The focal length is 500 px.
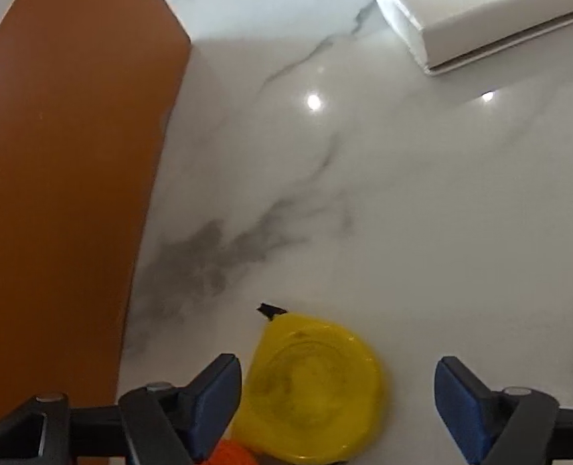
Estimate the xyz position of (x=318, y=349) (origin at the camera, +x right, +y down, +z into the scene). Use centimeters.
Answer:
(1.0, 3.9, 16.6)

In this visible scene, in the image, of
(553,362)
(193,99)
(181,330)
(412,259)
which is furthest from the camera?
(193,99)

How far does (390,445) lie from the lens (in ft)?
0.53

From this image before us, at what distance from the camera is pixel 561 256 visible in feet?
0.55

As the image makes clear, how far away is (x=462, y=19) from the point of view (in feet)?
0.63

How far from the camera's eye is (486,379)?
0.526ft

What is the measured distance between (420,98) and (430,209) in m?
0.06

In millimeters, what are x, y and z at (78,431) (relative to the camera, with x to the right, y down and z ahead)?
(-40, 37, 84)

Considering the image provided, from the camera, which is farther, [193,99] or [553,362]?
[193,99]

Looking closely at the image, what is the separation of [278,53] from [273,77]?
1.7 centimetres

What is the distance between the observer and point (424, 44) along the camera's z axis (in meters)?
0.20

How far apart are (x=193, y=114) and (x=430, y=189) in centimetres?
13.3

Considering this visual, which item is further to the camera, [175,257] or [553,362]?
[175,257]

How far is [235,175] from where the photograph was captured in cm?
23.3

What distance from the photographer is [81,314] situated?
0.631 feet

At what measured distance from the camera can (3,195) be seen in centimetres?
15.7

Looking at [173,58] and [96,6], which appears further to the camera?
[173,58]

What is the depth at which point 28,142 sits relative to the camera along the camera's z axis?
0.552ft

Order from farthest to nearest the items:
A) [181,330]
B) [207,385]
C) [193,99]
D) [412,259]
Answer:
[193,99]
[181,330]
[412,259]
[207,385]

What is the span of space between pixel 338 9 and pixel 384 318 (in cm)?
17.4

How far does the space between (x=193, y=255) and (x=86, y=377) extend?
72 millimetres

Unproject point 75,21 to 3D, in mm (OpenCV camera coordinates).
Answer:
(-93, -90, 190)

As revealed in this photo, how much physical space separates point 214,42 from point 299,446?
0.740 feet
